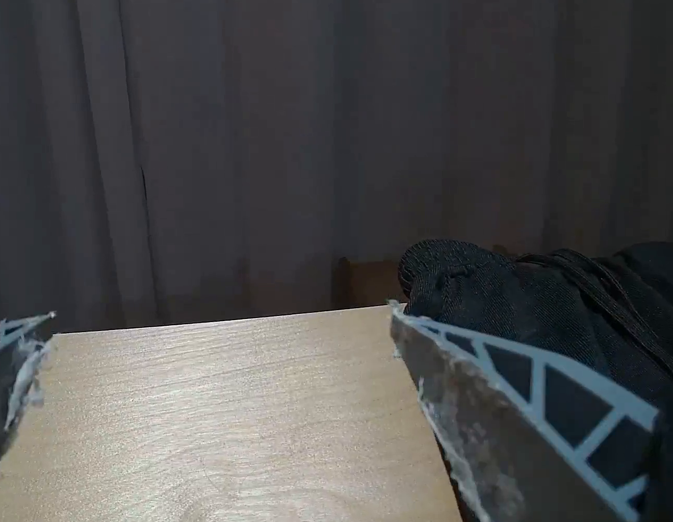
Query: Find the distance between point column 592, row 313 and point column 158, row 281. (Unit: centimetres) Reply in plain English.
Result: The segment joining point column 592, row 313 and point column 158, row 281 has a length of 88.5cm.
Query: For this image, determine the depth of point column 370, row 418. (Unit: centimetres) Reply in plain English.
Result: From the viewpoint of this photo, point column 370, row 418 is 31.4cm away.
Query: In terms of distance from the camera, does point column 88, row 186 exceed point column 158, row 281? (yes/no)
Result: No.
Query: Tell me if point column 563, row 139 is nearer to the camera than 70cm. (yes/no)
Result: No.
Query: Give the depth of point column 592, row 313 relative to the camera. (Unit: centimetres) Reply in plain English.
Result: Relative to the camera, point column 592, row 313 sits at a depth of 39.3cm.
